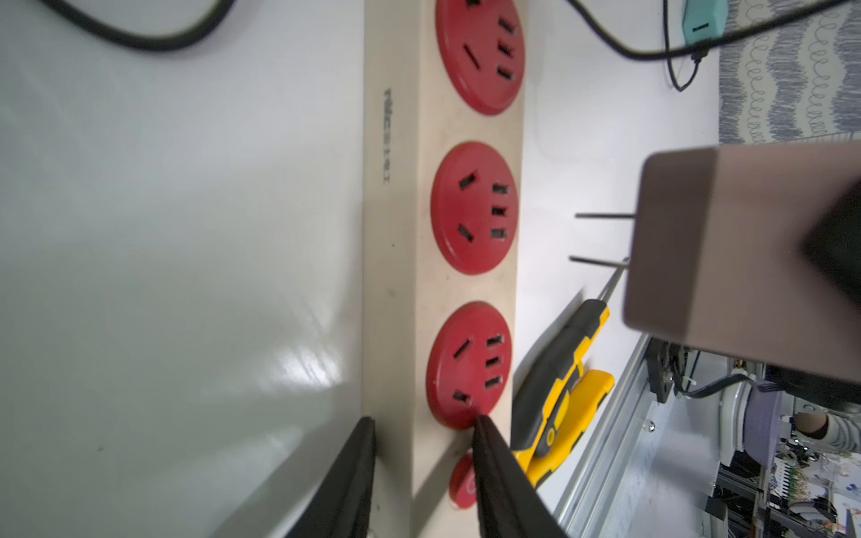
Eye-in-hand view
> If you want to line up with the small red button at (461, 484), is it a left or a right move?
Going by the photo, right.
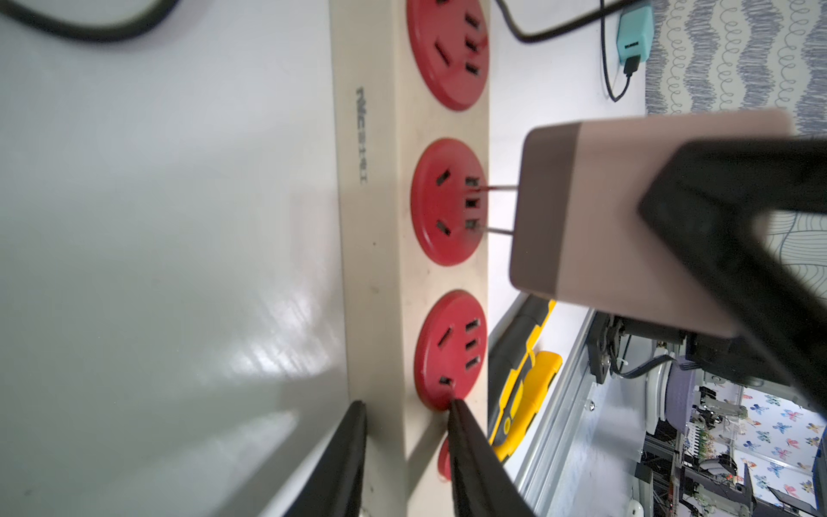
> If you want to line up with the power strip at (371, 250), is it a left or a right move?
Going by the photo, left.
